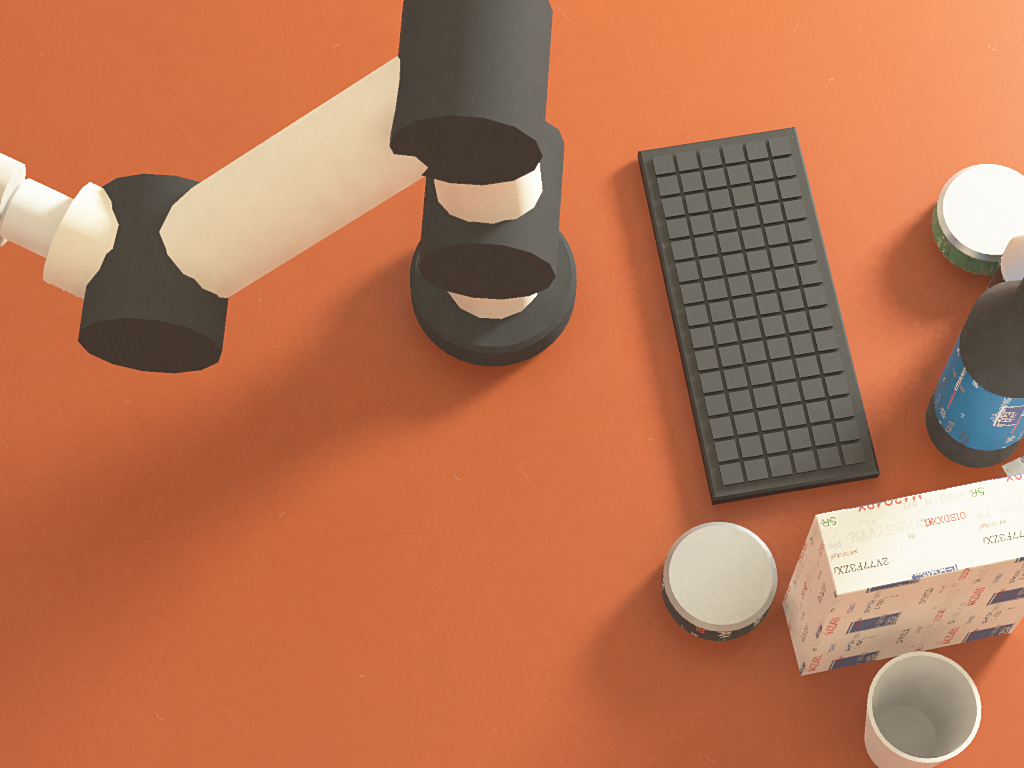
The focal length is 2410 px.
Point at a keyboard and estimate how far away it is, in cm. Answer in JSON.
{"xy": [756, 316], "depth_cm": 188.7}
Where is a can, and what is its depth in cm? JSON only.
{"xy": [719, 581], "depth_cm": 178.7}
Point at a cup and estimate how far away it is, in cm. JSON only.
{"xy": [920, 711], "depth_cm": 178.3}
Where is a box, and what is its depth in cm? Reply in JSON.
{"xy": [909, 575], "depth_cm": 160.3}
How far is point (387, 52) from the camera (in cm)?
198.8
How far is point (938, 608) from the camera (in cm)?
169.0
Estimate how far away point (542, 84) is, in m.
1.566
